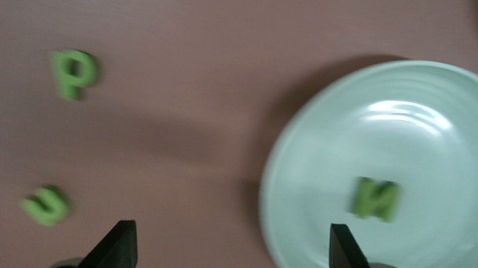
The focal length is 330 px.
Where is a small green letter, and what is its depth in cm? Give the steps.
Location: (75, 67)
Edge pixels: (72, 50), (79, 97)
Size in pixels = sqrt((79 - 72)^2 + (97 - 50)^2) = 48 px
Actual size ≈ 3.3 cm
Depth = focal length * actual size / size in pixels = 330 * 3.3 / 48 = 22.7 cm
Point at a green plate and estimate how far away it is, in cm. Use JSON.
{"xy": [425, 126], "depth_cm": 24.5}
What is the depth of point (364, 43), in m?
0.23
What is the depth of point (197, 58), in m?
0.23
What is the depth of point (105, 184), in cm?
24.5
